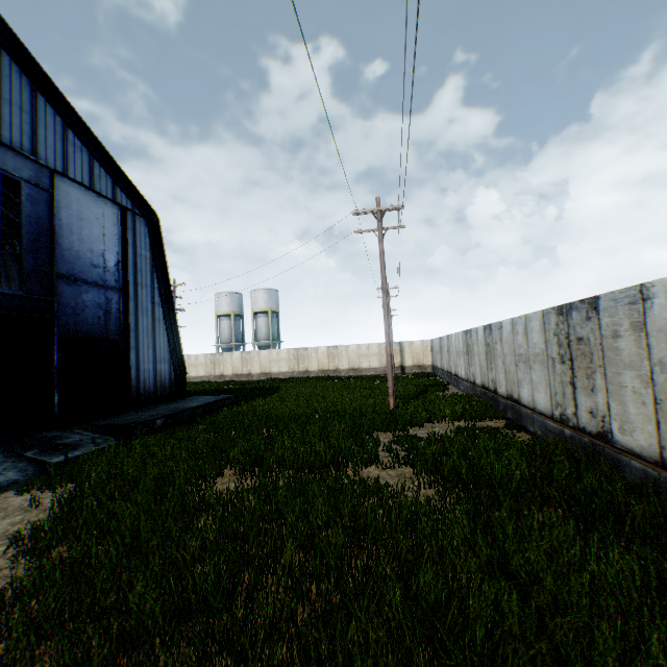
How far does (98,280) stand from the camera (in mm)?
15695

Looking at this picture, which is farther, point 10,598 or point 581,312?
point 581,312

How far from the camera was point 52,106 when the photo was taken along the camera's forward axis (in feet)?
46.0

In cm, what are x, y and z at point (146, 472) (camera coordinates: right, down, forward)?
(-479, 356, 853)

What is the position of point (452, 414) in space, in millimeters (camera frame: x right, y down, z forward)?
(4867, 3294, 13602)

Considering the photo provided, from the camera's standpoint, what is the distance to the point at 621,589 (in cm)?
345

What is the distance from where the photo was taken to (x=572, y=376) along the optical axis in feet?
25.3

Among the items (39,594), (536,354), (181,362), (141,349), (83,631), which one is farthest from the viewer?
(181,362)

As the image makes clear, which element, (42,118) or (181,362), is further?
(181,362)

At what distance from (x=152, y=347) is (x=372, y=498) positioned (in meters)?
17.0

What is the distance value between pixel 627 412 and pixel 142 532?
8402mm

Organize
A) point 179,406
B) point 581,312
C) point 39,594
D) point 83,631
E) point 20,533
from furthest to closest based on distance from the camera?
1. point 179,406
2. point 581,312
3. point 20,533
4. point 39,594
5. point 83,631

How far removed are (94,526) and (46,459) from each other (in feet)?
21.7

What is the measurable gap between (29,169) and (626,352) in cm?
1940

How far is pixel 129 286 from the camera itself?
17.6 m

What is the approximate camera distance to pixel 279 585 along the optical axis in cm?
409

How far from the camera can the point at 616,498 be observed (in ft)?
17.0

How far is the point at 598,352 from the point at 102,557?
9.18m

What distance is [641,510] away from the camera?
5.05 metres

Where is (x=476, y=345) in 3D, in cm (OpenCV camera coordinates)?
(707, 59, 1645)

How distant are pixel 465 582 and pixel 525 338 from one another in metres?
8.39

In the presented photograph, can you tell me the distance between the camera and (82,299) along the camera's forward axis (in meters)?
14.8

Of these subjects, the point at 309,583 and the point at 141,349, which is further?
the point at 141,349
